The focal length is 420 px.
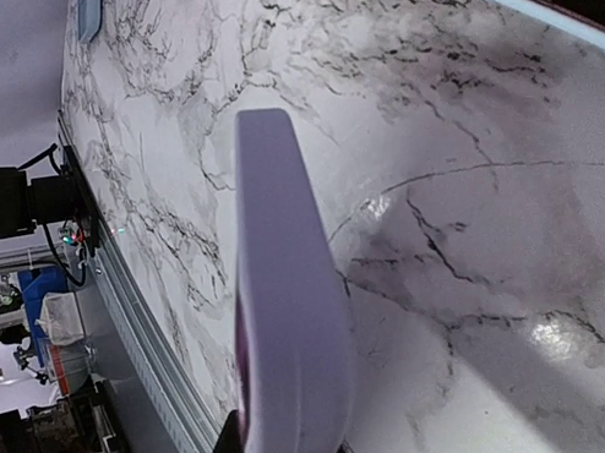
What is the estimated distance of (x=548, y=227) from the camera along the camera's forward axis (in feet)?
0.28

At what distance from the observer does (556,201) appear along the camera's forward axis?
3.22 inches

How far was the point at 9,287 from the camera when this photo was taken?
3.607 feet

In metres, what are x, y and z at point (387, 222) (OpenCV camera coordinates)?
(0.025, -0.001, 0.121)

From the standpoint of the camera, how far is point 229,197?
191mm

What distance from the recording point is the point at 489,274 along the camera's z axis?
0.10 metres

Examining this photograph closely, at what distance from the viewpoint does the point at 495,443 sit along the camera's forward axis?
0.10m

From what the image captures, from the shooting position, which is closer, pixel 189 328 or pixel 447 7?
pixel 447 7

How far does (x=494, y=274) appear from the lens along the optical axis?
9.7cm

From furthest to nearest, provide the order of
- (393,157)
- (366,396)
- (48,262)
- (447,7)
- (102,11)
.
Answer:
1. (48,262)
2. (102,11)
3. (366,396)
4. (393,157)
5. (447,7)

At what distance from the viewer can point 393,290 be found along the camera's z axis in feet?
0.41

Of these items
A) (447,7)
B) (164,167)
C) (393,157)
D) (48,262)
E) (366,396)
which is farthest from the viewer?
(48,262)

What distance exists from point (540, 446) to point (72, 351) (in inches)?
32.97

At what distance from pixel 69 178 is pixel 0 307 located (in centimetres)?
99.7

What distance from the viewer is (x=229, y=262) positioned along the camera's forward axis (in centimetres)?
20.0

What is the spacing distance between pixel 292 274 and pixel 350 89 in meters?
0.09

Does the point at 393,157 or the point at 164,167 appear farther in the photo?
the point at 164,167

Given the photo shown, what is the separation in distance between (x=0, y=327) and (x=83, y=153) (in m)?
1.10

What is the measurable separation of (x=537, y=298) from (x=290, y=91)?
0.10 m

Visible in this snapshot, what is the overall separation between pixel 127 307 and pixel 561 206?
15.30 inches

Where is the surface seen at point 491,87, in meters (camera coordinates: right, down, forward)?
(0.045, -0.032, 0.089)

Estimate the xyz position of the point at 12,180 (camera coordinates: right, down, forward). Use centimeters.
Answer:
(-34.3, -5.3, 41.8)

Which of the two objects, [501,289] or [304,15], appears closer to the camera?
[501,289]
